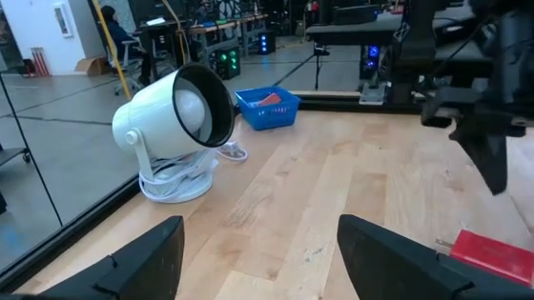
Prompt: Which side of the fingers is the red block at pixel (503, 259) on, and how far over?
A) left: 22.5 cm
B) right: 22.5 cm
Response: B)

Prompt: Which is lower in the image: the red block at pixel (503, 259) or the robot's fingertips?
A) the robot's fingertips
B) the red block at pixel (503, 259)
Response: B)

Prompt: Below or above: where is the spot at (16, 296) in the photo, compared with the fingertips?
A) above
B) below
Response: B)

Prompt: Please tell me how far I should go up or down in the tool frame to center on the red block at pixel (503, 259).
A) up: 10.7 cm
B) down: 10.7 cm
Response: B)

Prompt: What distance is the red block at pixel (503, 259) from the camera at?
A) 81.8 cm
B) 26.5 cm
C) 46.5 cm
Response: B)

